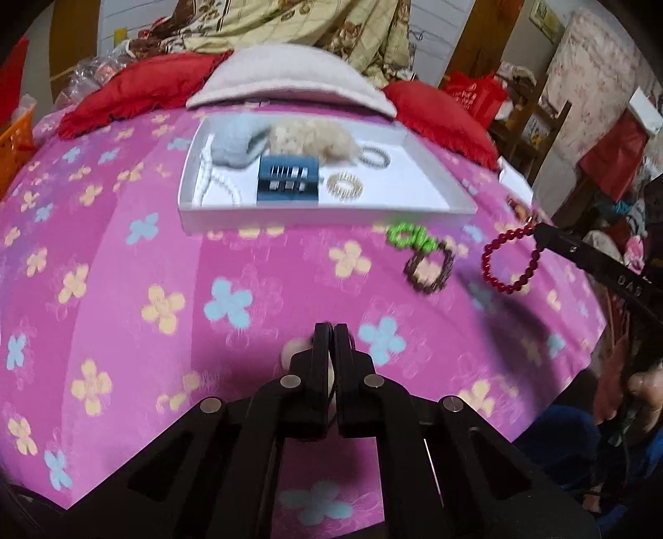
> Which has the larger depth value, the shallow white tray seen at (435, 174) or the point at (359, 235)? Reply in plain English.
It would be the shallow white tray seen at (435, 174).
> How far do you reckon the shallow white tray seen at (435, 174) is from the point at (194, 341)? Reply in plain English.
I get 14.9 inches.
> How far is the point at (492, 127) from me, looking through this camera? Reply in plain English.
Roughly 36.9 inches from the viewpoint.
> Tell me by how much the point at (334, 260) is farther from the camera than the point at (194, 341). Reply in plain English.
Looks like 2.7 inches.
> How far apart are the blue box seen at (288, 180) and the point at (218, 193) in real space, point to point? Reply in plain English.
Estimated: 3.0 inches.
